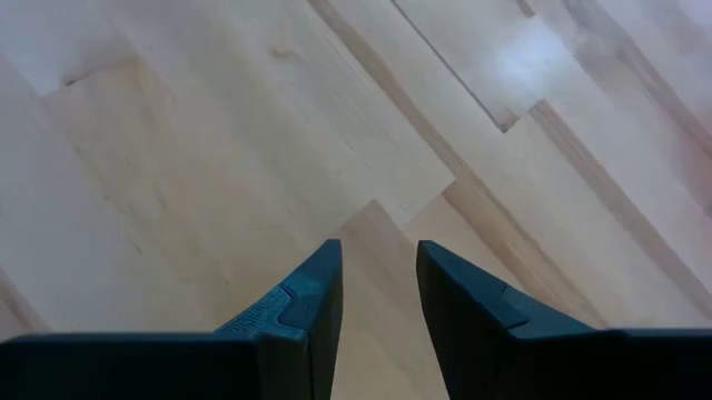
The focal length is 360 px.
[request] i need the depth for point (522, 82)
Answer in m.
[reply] about 0.223 m
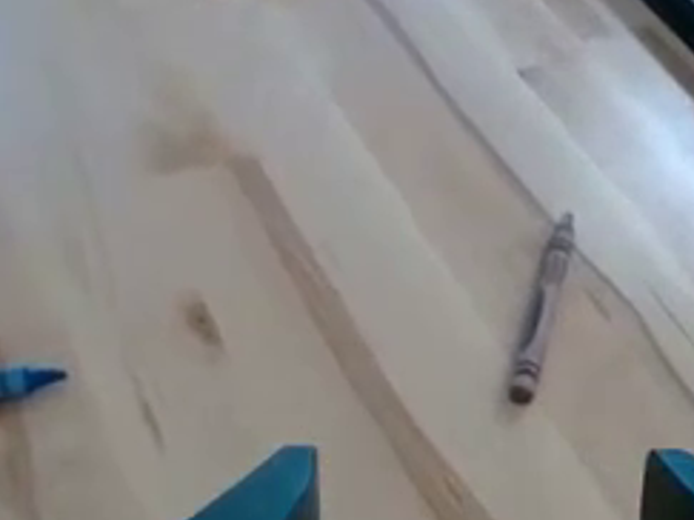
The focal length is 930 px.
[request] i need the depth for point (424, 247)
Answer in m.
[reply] about 0.348 m
